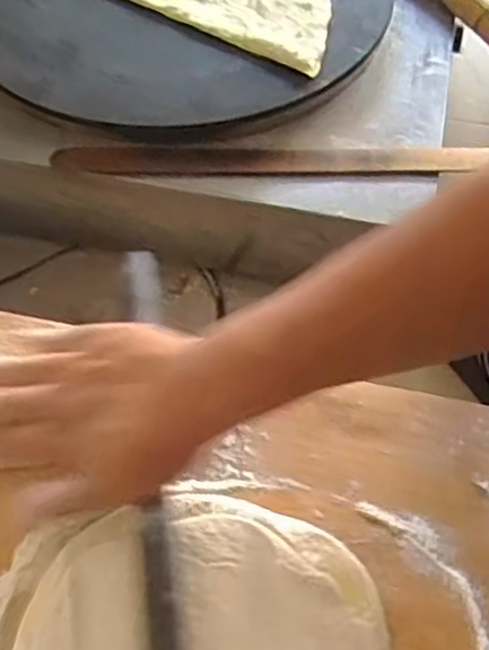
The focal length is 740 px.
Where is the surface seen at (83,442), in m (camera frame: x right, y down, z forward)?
(-0.084, 0.061, 0.408)

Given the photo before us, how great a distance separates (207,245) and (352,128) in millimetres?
205

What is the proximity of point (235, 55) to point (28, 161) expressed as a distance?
9.62 inches

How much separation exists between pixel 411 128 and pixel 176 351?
0.485 meters

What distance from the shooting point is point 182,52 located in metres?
0.781

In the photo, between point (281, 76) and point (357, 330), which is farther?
point (281, 76)

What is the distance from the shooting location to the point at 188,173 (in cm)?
74.2

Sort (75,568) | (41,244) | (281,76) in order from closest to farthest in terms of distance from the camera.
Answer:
(75,568) → (281,76) → (41,244)

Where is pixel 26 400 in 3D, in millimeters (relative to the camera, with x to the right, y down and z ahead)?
(-124, 42, 444)

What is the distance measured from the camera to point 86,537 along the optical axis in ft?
1.383

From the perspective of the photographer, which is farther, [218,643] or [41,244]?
[41,244]

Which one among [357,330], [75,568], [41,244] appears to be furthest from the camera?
[41,244]

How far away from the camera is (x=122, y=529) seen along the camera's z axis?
0.415 m

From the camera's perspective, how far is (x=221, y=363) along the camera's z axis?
1.260 feet

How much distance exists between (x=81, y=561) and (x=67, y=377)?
0.098 m

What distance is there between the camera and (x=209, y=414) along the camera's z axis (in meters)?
0.388

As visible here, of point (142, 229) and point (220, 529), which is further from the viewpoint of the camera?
point (142, 229)

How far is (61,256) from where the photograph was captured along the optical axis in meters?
0.891

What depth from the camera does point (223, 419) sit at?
0.390m

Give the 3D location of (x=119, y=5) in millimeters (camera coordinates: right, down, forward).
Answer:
(-145, -368, 832)

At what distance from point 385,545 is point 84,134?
51.5 cm

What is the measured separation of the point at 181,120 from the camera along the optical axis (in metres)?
0.740

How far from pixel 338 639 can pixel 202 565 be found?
0.266 ft
